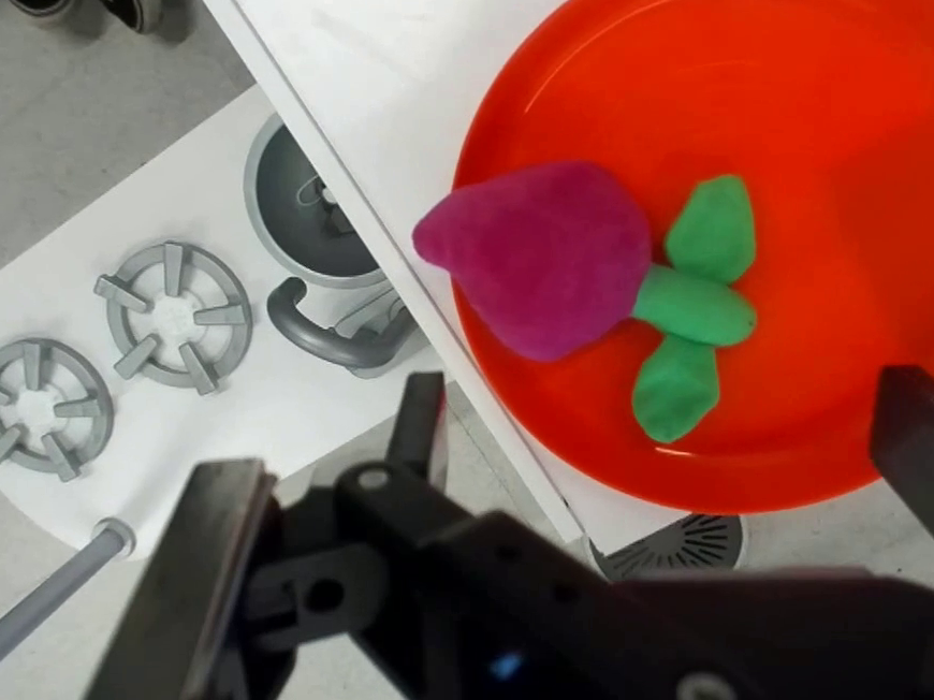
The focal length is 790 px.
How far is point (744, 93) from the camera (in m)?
0.255
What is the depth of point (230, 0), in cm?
26.8
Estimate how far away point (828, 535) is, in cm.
115.4
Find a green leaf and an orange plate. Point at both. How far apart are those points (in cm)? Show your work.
Green leaf: at (710, 239), depth ≈ 25.6 cm
Orange plate: at (767, 59), depth ≈ 25.1 cm
Difference in the image plane ≈ 5.9 cm
Depth difference = 25.6 − 25.1 = 0.5 cm
Distance = √(difference in the image plane² + depth difference²) = √(5.9² + 0.5²) = 5.9 cm
